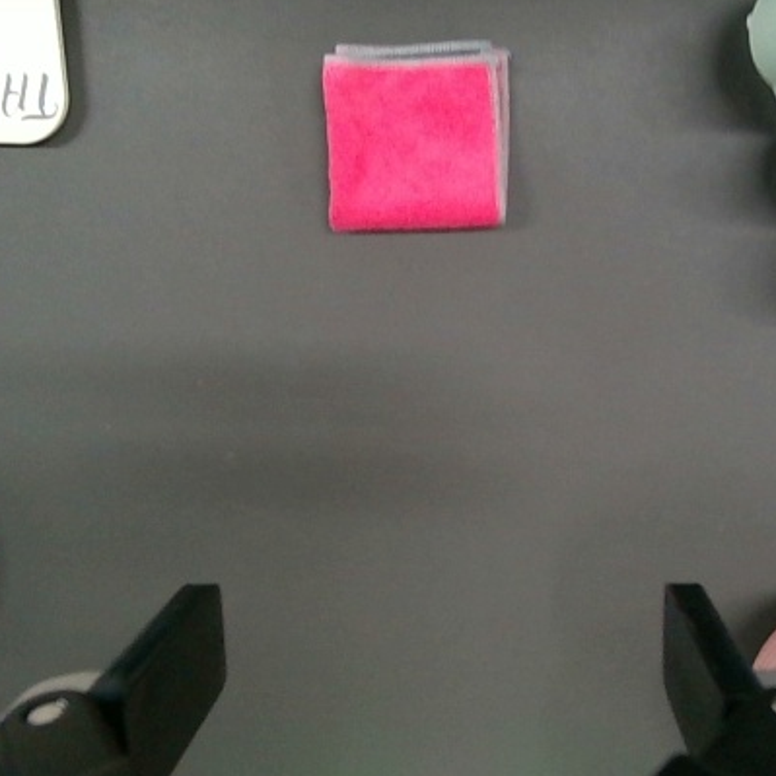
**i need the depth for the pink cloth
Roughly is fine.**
roughly 19 inches

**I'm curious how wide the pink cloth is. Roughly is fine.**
roughly 5 inches

